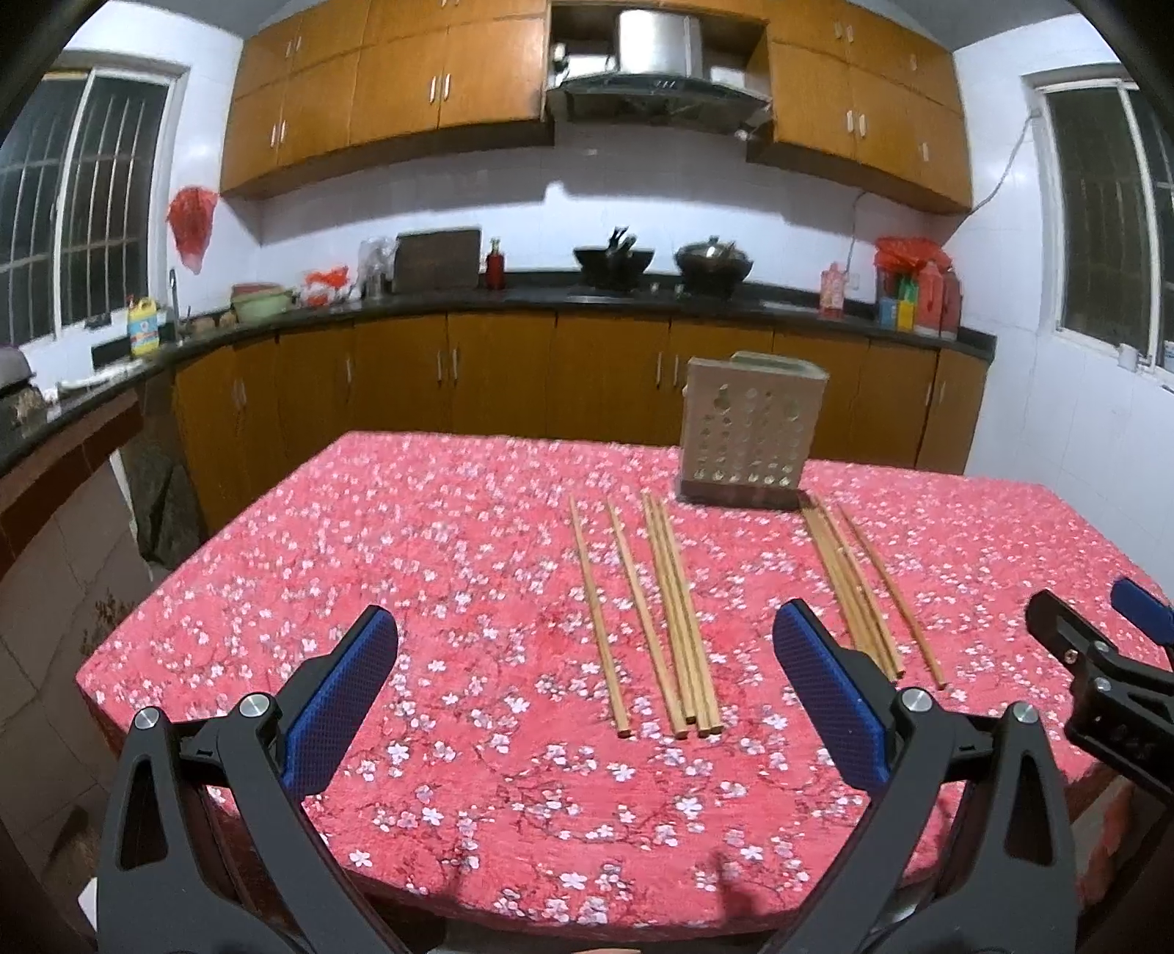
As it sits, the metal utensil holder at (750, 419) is 14.2 cm tall.
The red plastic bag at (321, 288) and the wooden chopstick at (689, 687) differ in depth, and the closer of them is the wooden chopstick.
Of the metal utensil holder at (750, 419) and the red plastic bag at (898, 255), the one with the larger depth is the red plastic bag.
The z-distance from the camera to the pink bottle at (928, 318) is 154.3 cm.
